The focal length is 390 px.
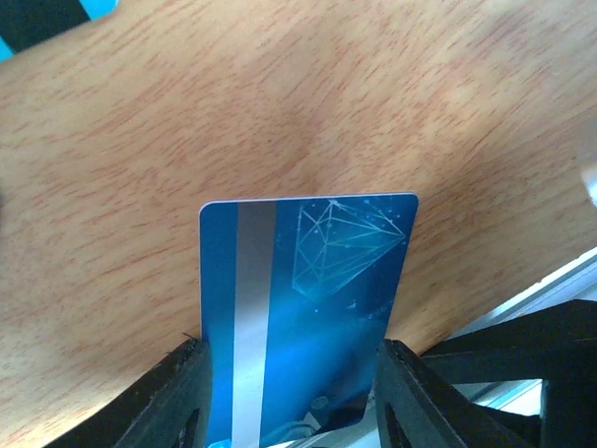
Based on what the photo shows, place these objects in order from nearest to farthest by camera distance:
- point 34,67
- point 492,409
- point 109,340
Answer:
1. point 34,67
2. point 109,340
3. point 492,409

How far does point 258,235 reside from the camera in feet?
0.280

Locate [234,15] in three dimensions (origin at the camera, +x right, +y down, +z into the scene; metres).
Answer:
(-0.011, -0.035, 0.065)

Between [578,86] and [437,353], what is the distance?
86 mm

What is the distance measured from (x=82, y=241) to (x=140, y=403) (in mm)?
32

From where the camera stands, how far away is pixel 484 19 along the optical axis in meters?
0.081

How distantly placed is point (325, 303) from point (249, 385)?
3.1 centimetres

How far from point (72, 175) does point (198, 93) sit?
27mm

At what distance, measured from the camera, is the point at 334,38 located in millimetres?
72

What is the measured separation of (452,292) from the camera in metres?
0.119

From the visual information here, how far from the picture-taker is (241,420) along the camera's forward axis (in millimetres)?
111

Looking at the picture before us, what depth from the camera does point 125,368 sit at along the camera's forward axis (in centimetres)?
9.0

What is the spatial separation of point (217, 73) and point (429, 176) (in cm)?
5.6

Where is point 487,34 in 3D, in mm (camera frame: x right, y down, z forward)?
(40, -41, 83)

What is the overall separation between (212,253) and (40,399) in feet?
0.170

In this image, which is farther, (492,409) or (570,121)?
(492,409)

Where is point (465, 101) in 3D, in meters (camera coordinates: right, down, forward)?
(0.038, -0.028, 0.089)

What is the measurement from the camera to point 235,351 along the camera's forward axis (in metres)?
0.098

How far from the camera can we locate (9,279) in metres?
0.071

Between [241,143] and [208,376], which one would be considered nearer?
[241,143]

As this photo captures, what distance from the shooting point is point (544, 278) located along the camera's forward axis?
5.27 inches

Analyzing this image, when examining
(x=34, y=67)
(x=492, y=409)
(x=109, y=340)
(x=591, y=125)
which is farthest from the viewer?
(x=492, y=409)
